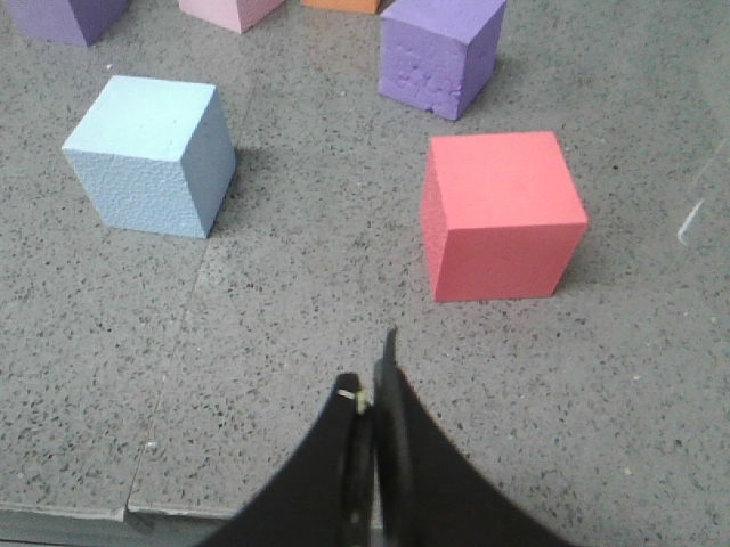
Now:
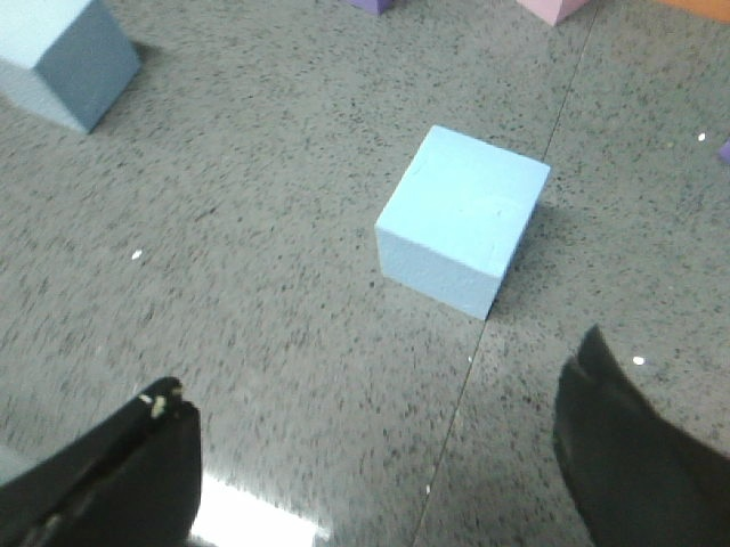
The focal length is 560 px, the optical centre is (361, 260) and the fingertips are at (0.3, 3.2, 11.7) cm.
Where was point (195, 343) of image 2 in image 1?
out of view
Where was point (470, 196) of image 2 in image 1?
[148, 114]
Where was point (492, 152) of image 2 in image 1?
[166, 85]
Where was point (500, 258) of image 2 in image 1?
[177, 148]
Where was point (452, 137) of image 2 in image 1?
[130, 80]
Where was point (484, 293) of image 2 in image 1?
[182, 194]
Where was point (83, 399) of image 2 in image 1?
out of view
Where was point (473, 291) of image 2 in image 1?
[174, 195]
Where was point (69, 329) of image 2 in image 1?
out of view
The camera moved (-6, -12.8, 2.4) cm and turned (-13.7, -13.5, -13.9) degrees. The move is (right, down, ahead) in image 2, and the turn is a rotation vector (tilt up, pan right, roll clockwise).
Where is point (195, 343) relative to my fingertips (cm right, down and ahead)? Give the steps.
In image 1: out of view, so can't triangulate
Depth by eye ~ 29.2 cm
Right of the camera = (x - centre x) * depth / focal length = (195 - 361) * 29.2 / 560 = -8.7 cm
Down from the camera = (y - centre y) * depth / focal length = (343 - 260) * 29.2 / 560 = 4.3 cm
From the fingertips = (right, down, depth) - fingertips = (-8.7, 4.3, 29.2) - (0.3, 3.2, 11.7) = (-9.0, 1.1, 17.5) cm
Would the fingertips close on that exact spot? no
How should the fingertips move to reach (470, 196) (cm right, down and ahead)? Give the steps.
In image 1: (148, 114)
Lens distortion: small
With the camera's turn undone = (148, 114) rotated by (13.7, 13.5, 13.9) degrees = (333, -63)
Parallax in y = -63 - 196 = -259 px
Pixels from centre = -63 - 260 = -323 px
Depth = (focal length * move down - pixels from centre * move ahead) / parallax = (560 * (-12.8) - (-323) * 2.4) / (-259) = (-7168 - (-775.2)) / (-259) = -6392.8 / (-259) = 24.7 cm
Right of the camera = (x - centre x) * depth / focal length = (470 - 361) * 24.7 / 560 = 4.8 cm
Down from the camera = (y - centre y) * depth / focal length = (196 - 260) * 24.7 / 560 = -2.8 cm
From the fingertips = (right, down, depth) - fingertips = (4.8, -2.8, 24.7) - (0.3, 3.2, 11.7) = (4.5, -6.0, 13.0) cm
Would the fingertips close on that exact spot? no
